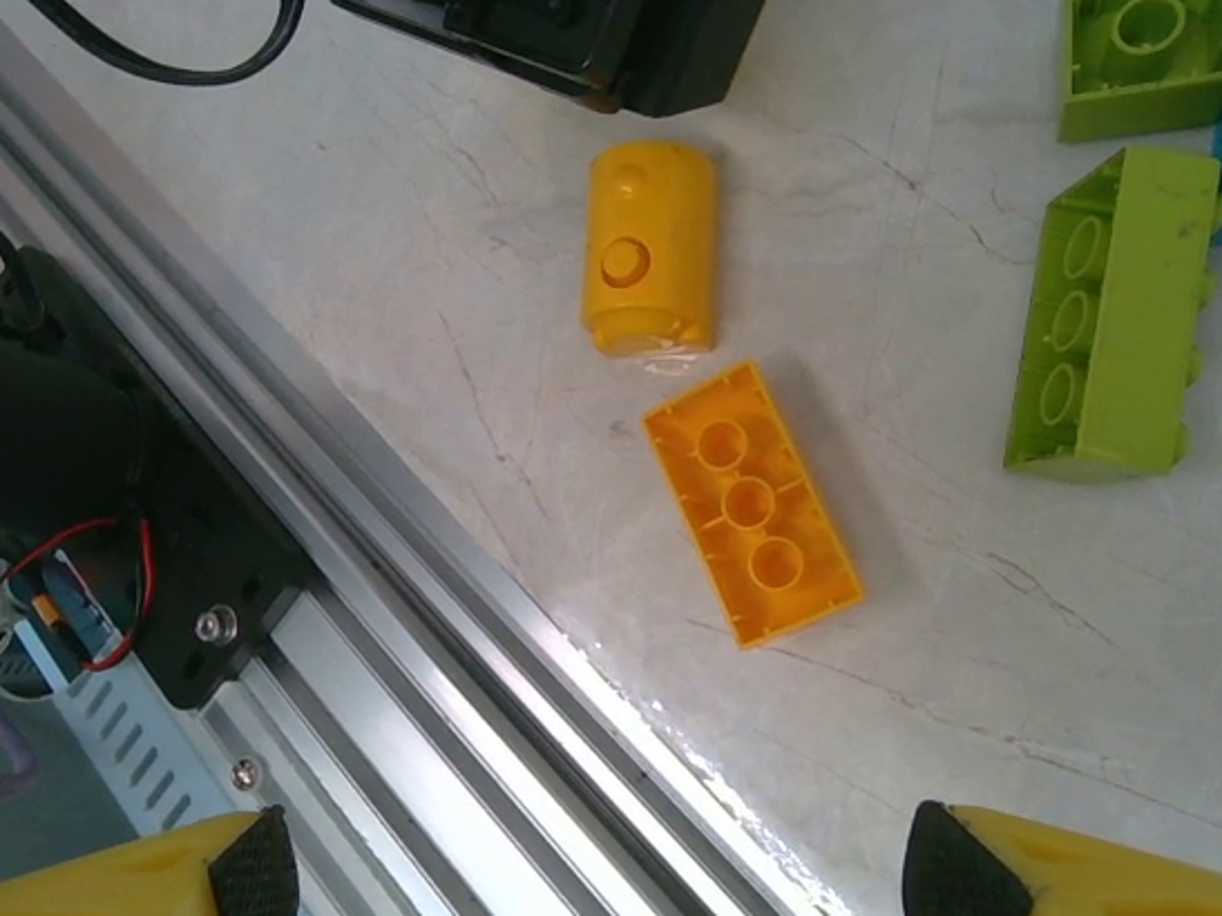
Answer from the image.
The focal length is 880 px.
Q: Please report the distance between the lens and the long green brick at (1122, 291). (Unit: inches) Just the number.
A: 6.9
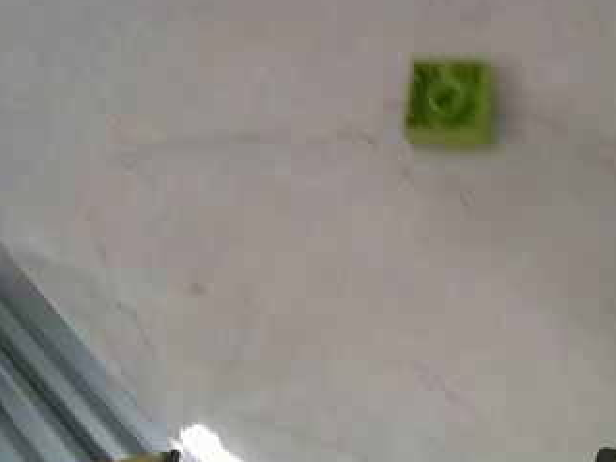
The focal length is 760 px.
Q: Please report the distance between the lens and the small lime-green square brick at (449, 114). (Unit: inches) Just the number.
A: 11.7
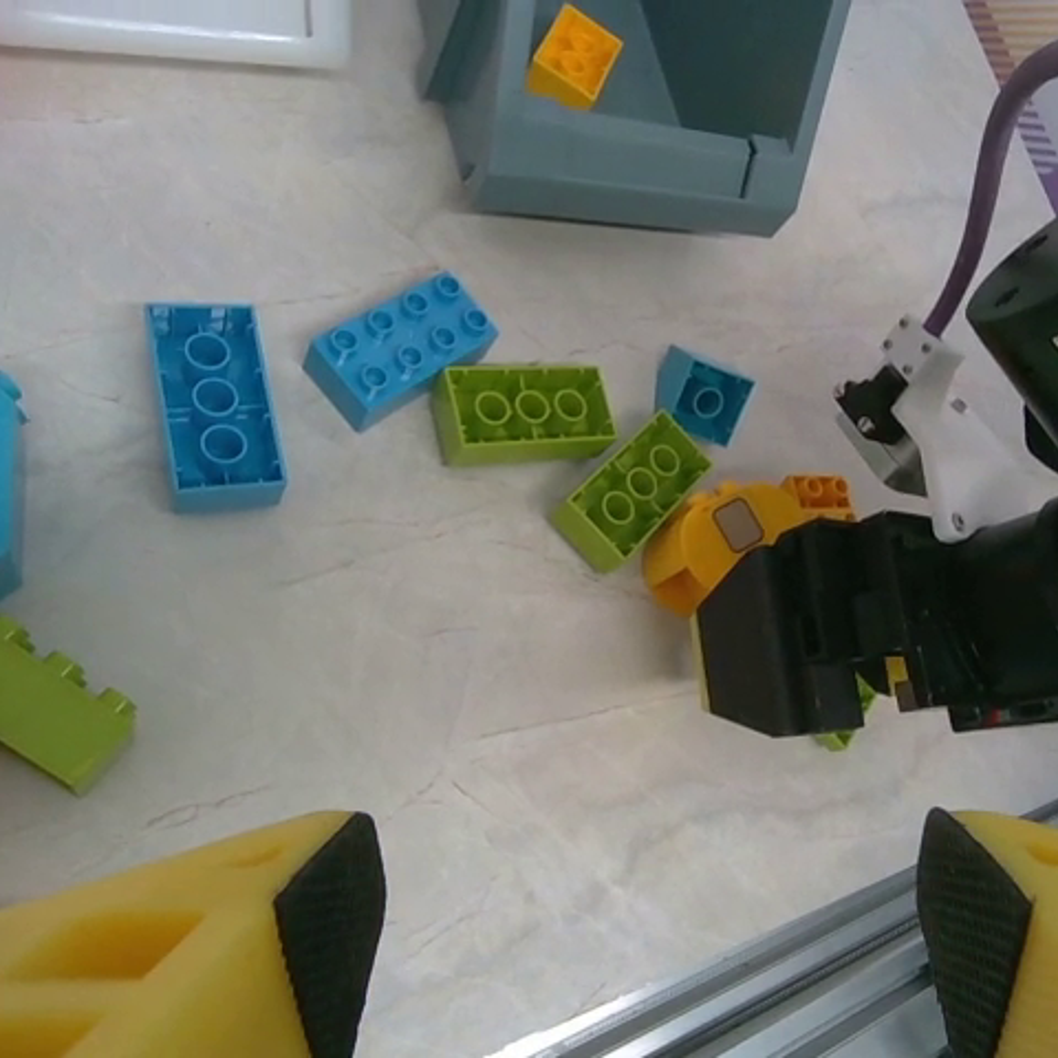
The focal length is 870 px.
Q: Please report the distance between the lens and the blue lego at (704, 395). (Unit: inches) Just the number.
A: 14.7
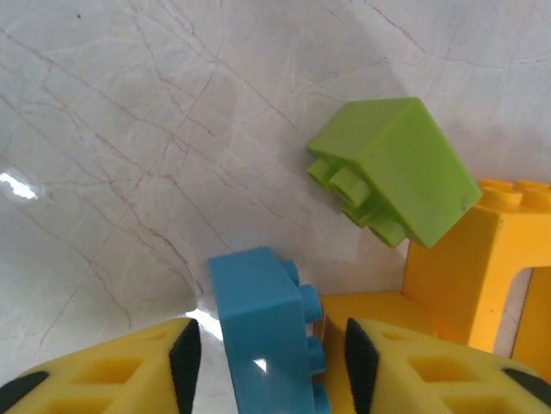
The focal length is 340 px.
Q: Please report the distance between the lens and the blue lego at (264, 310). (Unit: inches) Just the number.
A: 2.9
